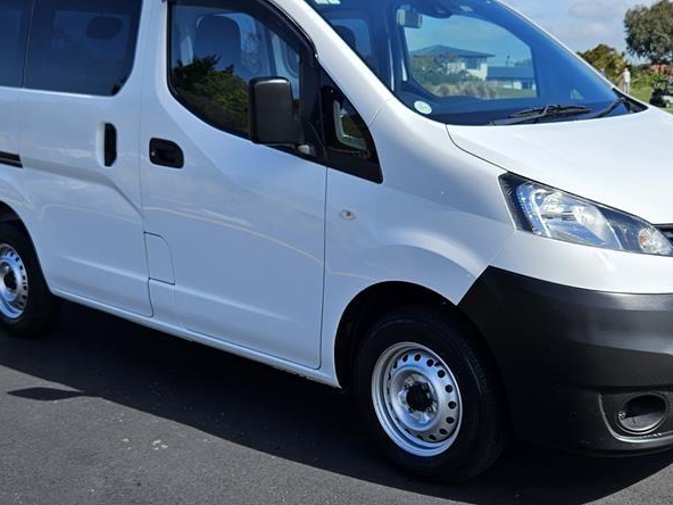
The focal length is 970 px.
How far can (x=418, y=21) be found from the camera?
14.8ft

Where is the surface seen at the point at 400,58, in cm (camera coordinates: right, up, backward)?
(28, 84, -424)

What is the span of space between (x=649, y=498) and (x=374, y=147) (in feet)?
5.83

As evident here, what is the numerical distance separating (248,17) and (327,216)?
3.44 ft

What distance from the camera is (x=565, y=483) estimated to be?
4008 mm

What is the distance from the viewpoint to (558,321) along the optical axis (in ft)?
11.2

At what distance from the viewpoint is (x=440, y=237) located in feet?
12.0

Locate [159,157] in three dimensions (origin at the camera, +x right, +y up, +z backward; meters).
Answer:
(-0.84, 0.45, -4.64)

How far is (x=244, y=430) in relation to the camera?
4588mm

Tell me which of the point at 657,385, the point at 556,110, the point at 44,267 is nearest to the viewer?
the point at 657,385

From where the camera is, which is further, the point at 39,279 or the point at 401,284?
the point at 39,279

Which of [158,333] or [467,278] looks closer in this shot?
[467,278]

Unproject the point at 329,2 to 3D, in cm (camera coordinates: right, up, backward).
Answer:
(-3, 109, -426)

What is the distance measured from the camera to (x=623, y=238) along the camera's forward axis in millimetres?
3489

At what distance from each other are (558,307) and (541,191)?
43cm

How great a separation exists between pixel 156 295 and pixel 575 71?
239 cm

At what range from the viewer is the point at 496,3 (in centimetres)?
514

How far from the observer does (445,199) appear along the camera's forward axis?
3631 mm

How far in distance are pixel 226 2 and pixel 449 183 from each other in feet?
5.06

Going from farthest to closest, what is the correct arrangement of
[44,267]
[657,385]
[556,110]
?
[44,267]
[556,110]
[657,385]

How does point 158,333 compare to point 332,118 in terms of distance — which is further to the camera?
point 158,333

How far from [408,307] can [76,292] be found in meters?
2.36

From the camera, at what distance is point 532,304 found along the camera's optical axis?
3.46 metres
